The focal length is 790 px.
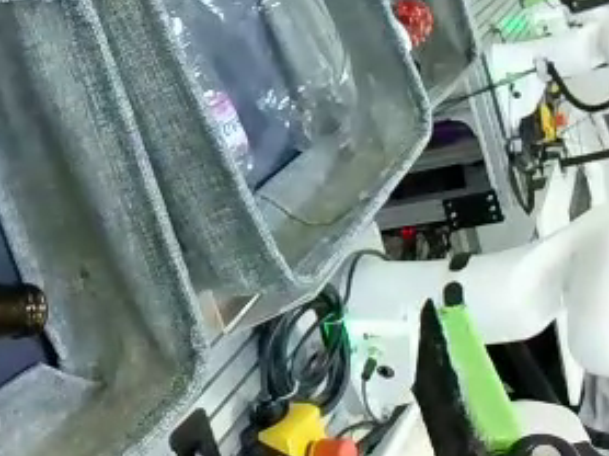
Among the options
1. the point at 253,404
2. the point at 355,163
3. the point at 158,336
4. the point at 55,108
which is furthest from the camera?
the point at 253,404

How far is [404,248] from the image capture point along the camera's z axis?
2238 millimetres

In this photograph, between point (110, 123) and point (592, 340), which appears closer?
point (110, 123)

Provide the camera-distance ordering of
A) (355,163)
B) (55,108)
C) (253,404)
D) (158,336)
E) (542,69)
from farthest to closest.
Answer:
(542,69), (253,404), (355,163), (158,336), (55,108)

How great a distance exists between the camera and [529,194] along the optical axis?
2.050 meters

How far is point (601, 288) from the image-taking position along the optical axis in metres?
0.843

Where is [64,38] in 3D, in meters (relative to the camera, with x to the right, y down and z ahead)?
(-0.114, -0.090, 0.359)

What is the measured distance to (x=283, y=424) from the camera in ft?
2.641

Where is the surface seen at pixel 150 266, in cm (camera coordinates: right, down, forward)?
(-7.7, 2.0, 39.5)

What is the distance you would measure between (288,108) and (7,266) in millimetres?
316

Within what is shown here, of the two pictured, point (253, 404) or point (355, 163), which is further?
point (253, 404)

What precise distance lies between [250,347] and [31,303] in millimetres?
496

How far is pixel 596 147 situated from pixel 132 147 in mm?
2662

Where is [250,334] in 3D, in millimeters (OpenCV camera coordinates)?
(-56, 115, 853)

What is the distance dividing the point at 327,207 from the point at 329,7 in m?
0.190

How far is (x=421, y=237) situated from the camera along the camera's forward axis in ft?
7.273

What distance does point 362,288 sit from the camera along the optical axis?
0.999 m

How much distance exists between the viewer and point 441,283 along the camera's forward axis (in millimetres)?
957

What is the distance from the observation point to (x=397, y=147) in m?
0.647

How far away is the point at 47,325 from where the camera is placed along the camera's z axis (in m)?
0.403

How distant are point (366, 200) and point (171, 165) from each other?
0.549 feet

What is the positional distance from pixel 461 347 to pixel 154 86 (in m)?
0.316

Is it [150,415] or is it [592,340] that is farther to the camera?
[592,340]
